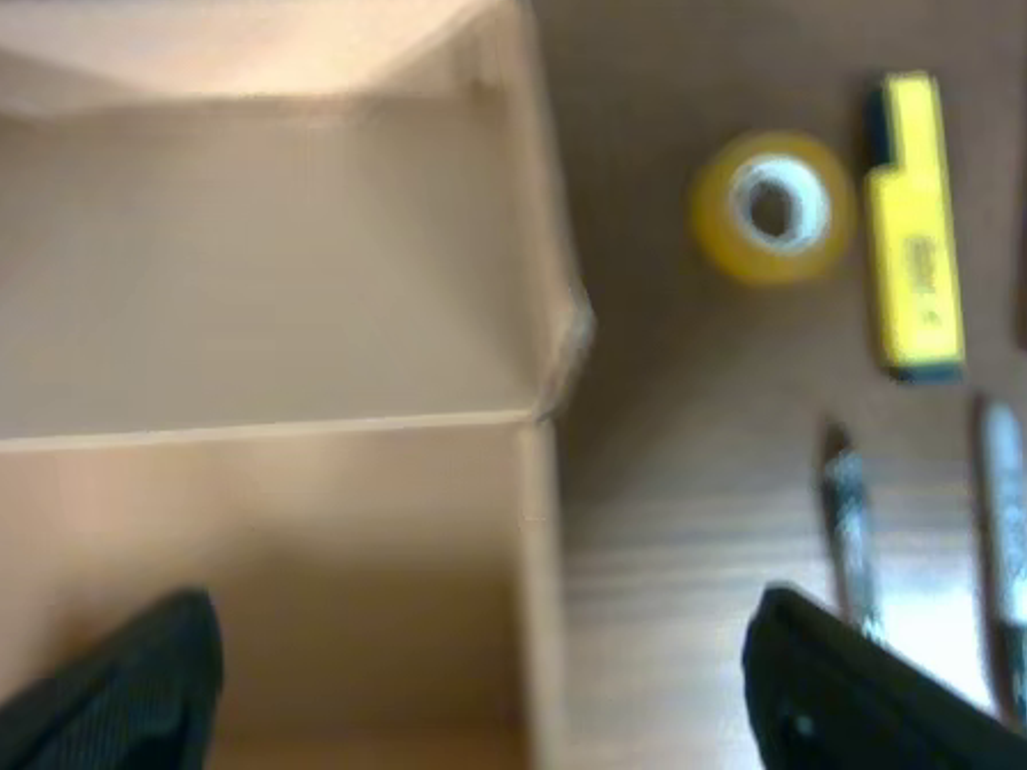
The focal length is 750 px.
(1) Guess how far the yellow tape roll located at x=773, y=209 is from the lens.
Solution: Looks like 29.7 centimeters.
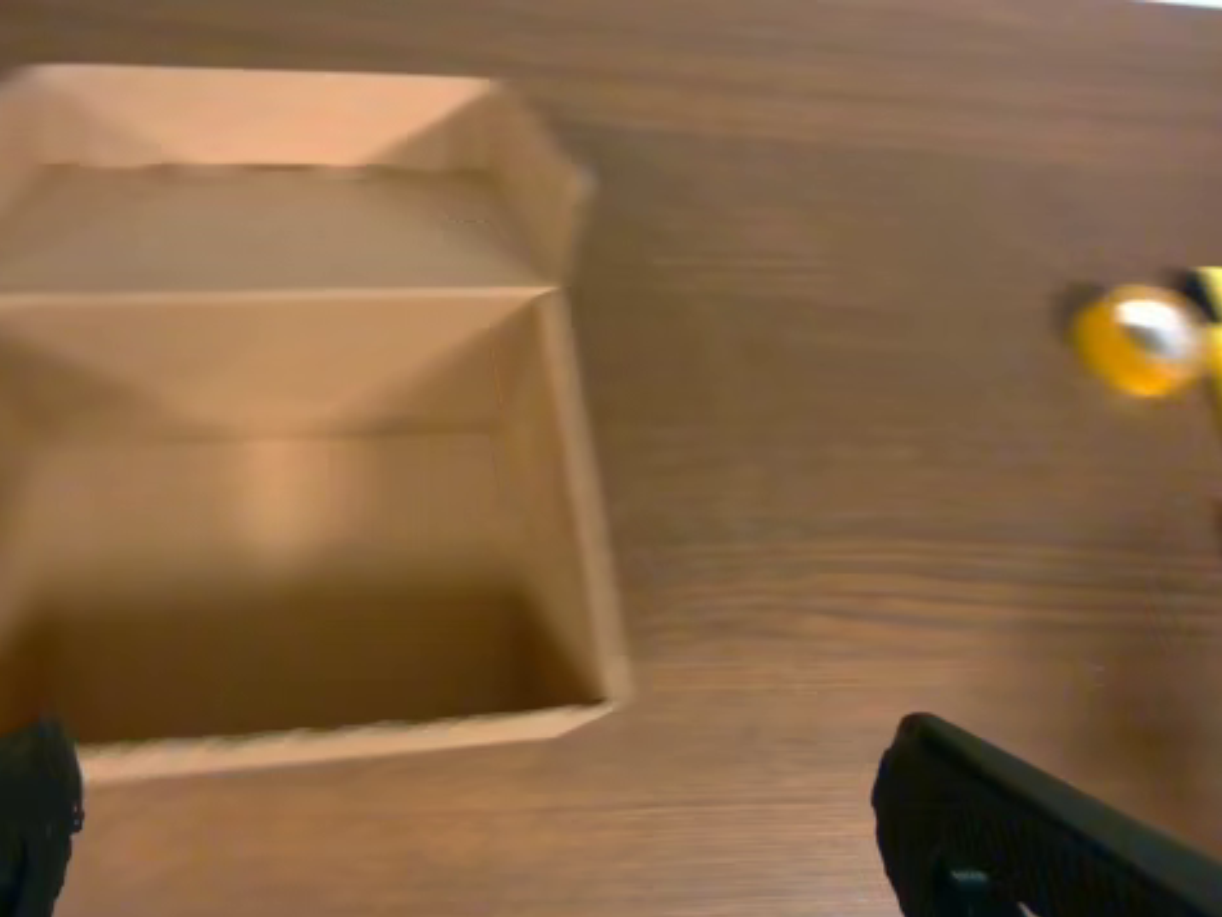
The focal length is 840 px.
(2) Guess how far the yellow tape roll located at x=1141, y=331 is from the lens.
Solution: Looks like 41.6 centimeters.
